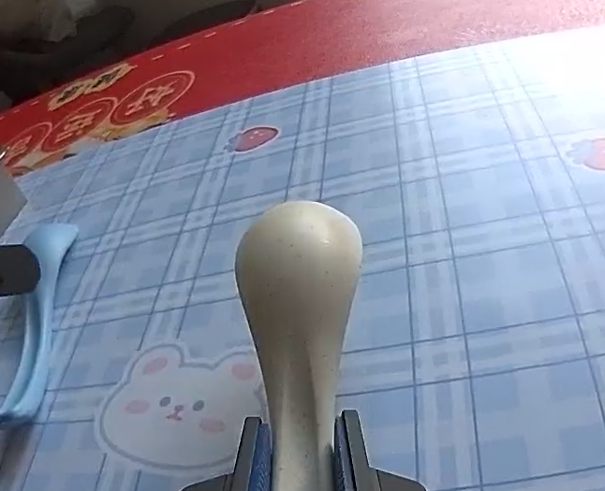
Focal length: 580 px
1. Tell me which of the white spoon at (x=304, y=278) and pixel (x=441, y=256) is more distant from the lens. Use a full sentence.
For the white spoon at (x=304, y=278) versus pixel (x=441, y=256), the deeper object is pixel (x=441, y=256).
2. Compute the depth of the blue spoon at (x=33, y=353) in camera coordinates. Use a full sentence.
The estimated depth of the blue spoon at (x=33, y=353) from the camera is 0.223 metres.
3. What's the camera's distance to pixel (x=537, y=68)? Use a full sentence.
Along the camera's viewing axis, pixel (x=537, y=68) is 0.279 metres out.
